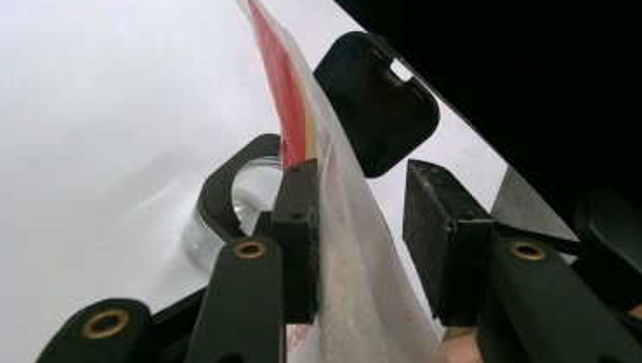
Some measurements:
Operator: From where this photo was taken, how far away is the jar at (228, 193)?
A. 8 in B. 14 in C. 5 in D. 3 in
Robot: A
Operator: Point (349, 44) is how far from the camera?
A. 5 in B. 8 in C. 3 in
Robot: B
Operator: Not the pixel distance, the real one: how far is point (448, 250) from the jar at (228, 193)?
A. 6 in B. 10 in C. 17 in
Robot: A
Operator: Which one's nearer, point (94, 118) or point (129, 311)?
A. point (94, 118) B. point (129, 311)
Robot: B
